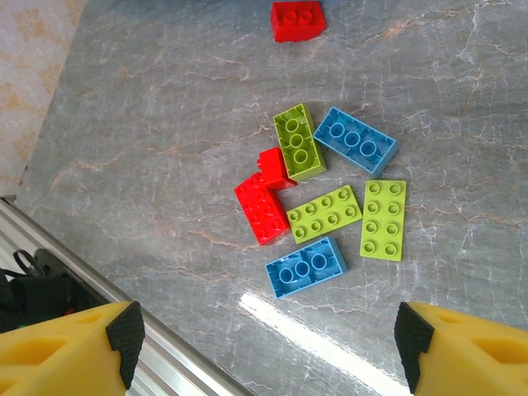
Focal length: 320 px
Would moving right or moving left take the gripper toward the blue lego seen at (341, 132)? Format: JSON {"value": "right"}
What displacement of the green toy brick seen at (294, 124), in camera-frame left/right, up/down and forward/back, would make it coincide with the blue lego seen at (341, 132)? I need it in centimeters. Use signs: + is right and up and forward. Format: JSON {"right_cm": 4.1, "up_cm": -1.1, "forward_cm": -1.8}
